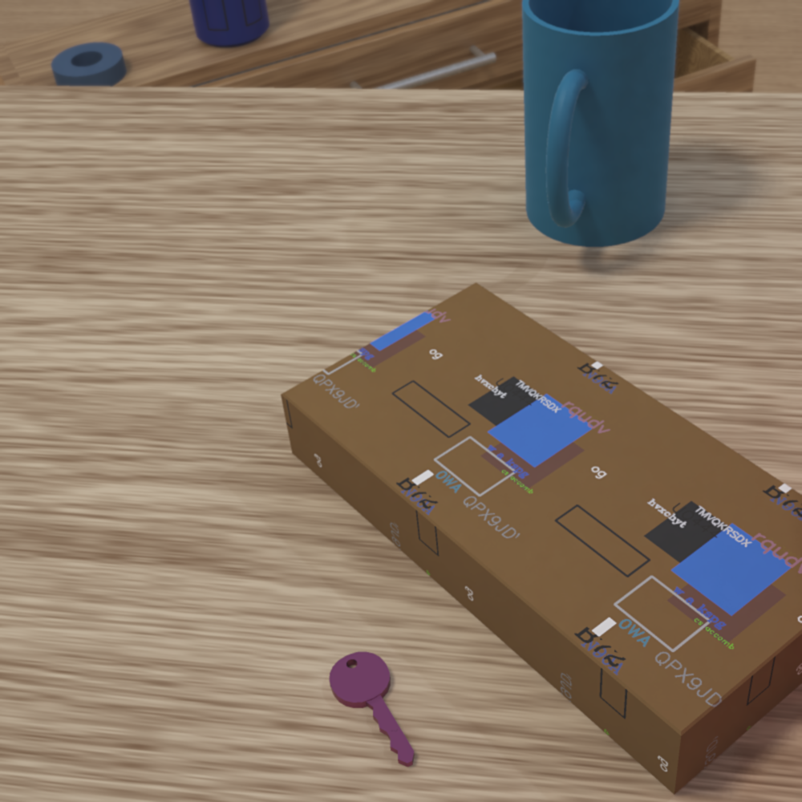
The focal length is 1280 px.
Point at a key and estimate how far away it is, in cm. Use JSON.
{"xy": [370, 694], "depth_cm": 45.3}
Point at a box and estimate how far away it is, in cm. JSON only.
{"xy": [571, 522], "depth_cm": 46.2}
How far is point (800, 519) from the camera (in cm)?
45.4
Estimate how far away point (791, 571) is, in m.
0.44
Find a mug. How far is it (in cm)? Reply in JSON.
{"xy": [605, 118], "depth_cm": 59.4}
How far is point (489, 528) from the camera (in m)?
0.46
